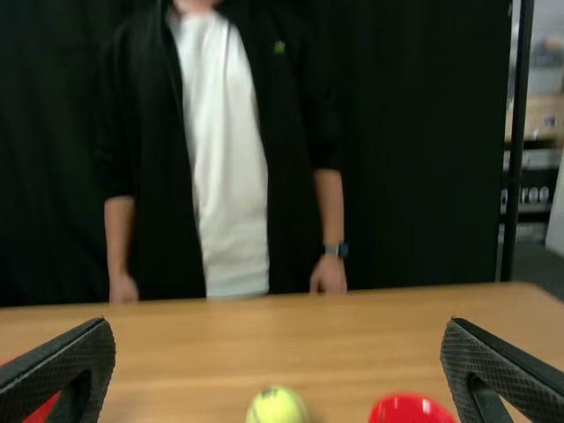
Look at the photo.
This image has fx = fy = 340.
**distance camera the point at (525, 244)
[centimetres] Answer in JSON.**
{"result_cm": 135.3}

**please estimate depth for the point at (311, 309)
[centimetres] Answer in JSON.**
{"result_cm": 60.3}

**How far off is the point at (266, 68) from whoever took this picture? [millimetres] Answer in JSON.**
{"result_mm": 606}

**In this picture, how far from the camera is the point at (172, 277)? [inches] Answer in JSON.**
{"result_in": 26.2}

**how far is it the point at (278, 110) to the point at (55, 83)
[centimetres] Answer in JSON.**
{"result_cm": 58.5}

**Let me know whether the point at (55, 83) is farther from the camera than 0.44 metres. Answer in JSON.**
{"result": true}

